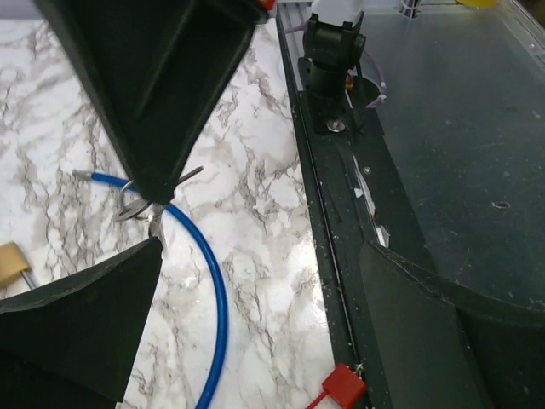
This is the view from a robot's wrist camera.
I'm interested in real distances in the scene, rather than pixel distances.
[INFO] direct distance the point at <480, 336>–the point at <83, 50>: 5.1 inches.
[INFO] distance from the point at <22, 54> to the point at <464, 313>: 32.3 inches.
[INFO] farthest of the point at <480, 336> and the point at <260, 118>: The point at <260, 118>.
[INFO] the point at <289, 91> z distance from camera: 23.6 inches.
